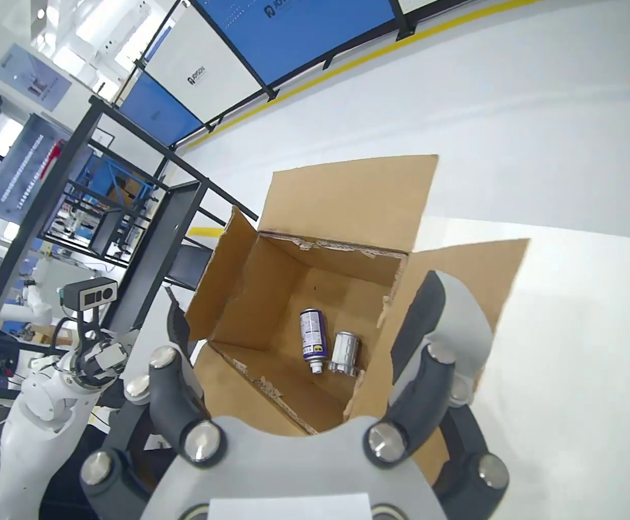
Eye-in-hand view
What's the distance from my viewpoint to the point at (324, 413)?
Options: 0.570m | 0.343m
0.343m
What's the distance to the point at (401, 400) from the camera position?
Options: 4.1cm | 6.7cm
6.7cm
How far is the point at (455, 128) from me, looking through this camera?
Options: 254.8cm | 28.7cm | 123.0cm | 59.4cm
123.0cm
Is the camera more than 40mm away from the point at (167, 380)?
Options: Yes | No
Yes
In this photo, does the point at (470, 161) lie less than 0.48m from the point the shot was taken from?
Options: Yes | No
No
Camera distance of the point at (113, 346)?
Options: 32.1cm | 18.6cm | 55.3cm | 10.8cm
32.1cm
